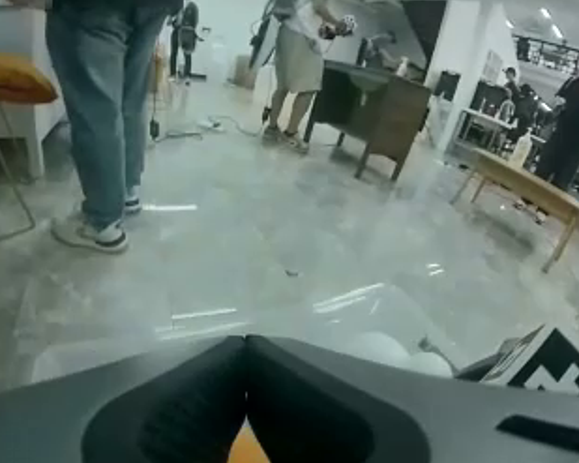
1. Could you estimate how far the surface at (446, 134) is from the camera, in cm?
Roughly 462.6 cm.
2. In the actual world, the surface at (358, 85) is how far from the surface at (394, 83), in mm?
I get 455 mm.
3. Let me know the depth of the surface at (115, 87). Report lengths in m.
I'd estimate 0.598 m.
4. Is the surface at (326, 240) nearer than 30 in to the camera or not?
No.
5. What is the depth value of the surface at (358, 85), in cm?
The surface at (358, 85) sits about 217.3 cm away.
